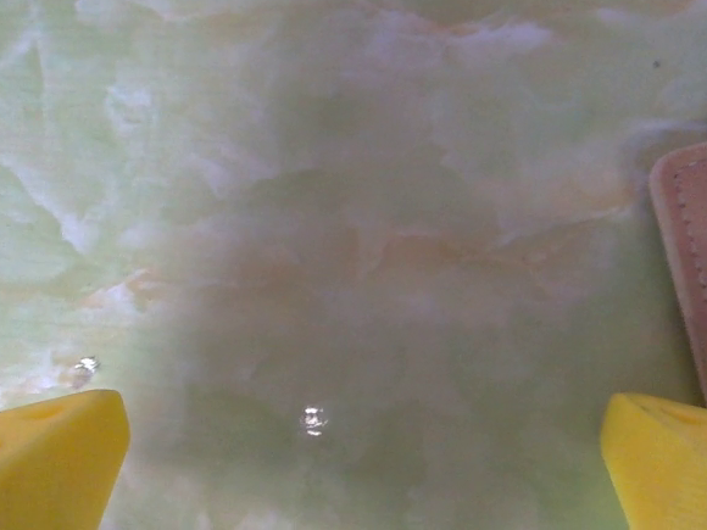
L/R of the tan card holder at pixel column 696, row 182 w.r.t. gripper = right
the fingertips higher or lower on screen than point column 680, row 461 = higher
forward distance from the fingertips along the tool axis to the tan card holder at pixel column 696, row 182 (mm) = 15
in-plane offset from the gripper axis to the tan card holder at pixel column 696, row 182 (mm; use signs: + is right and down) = 62, -38
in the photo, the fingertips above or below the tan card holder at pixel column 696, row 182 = below
